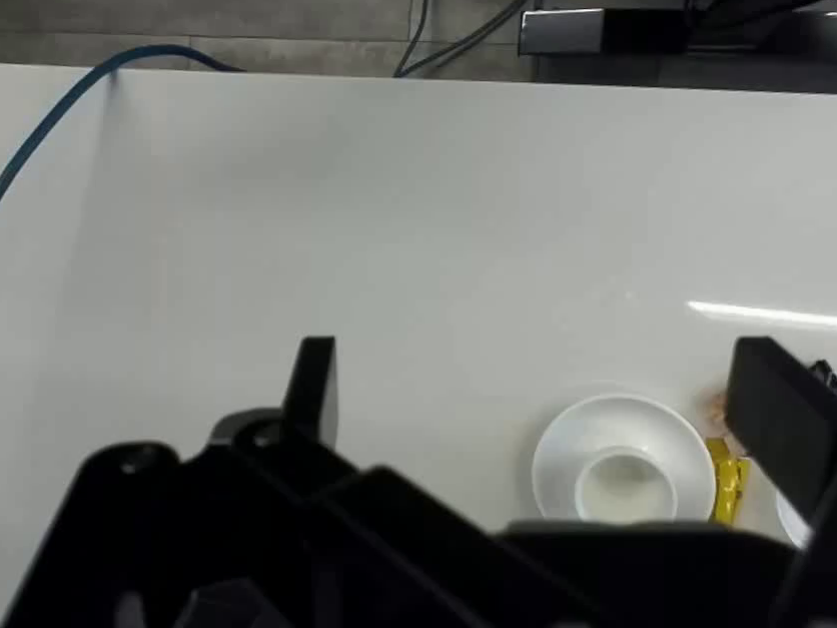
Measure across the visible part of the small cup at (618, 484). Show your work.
True size ≈ 6.8 cm
Edges: (575, 484), (673, 484)
Size in the image = 673 - 575 = 98 px
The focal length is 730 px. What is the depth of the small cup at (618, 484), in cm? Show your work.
Distance from the camera = focal length · true size / size in the image = 730 · 6.8 / 98 = 50.7 cm
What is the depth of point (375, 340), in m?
0.553
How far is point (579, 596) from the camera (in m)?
0.075
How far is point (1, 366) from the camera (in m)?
0.644
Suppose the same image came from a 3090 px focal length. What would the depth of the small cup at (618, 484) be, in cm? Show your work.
Distance from the camera = focal length · true size / size in the image = 3090 · 6.8 / 98 = 214.4 cm
